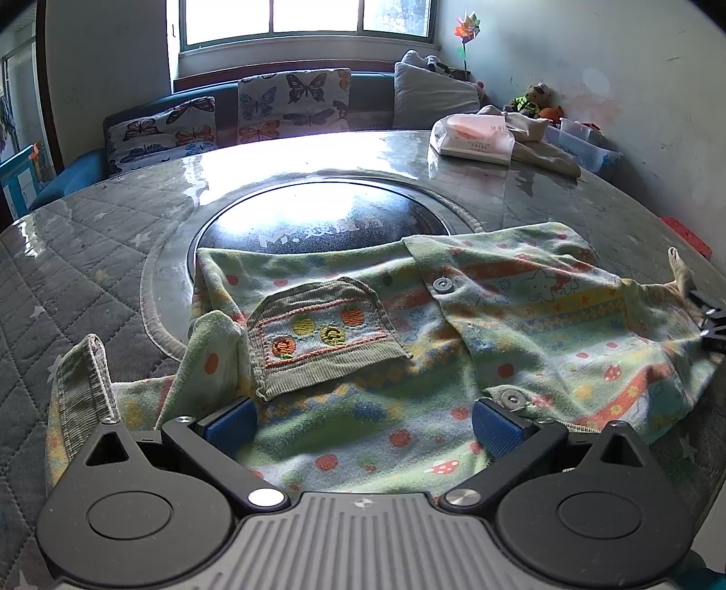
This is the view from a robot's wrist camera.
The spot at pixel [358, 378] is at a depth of 167 mm.
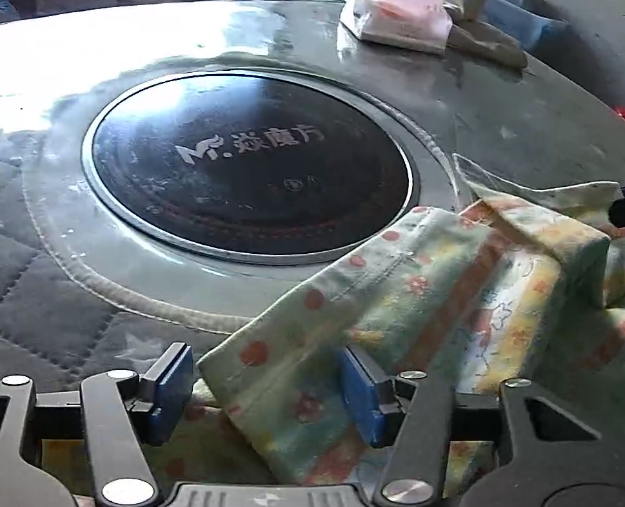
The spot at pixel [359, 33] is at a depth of 537 mm.
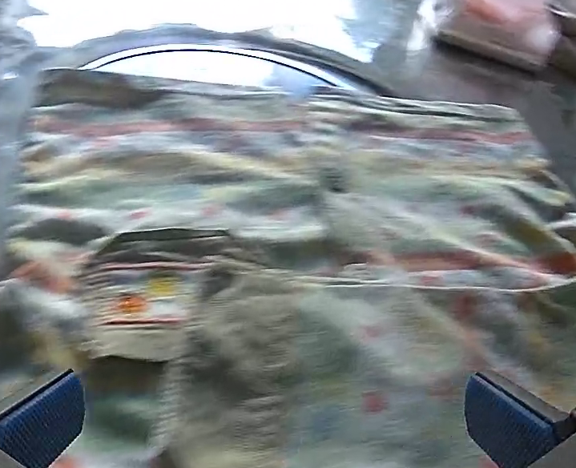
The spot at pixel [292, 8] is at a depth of 532 mm.
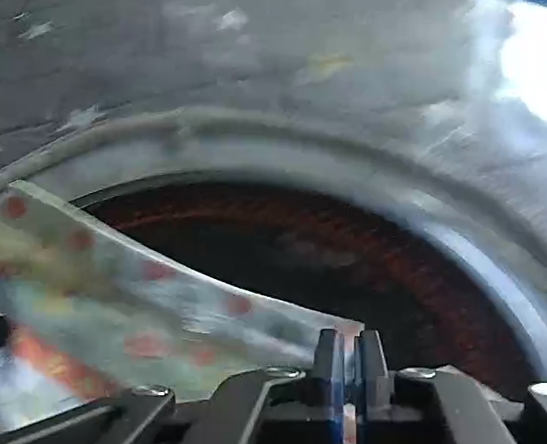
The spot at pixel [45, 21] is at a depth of 393 mm.
